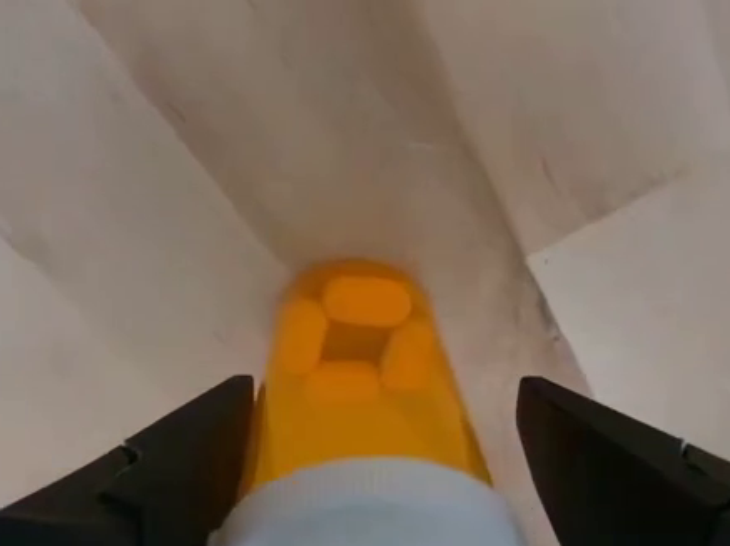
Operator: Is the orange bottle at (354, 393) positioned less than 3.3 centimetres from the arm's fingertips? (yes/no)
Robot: yes
